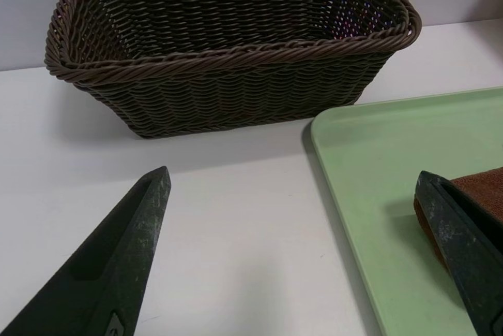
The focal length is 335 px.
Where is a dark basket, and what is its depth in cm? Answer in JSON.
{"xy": [226, 57], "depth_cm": 24.0}
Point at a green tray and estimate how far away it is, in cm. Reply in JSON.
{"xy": [391, 120], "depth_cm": 33.9}
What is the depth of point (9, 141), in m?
0.34
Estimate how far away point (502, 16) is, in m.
0.47
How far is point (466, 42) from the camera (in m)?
0.44
